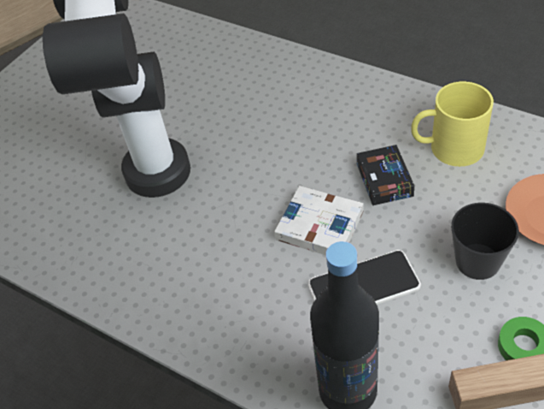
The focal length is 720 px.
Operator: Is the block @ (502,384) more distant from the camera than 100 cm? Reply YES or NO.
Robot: NO
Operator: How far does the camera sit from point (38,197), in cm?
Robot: 119.6
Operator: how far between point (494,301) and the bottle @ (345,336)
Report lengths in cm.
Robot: 32.6
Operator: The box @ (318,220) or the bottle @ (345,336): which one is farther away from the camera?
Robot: box
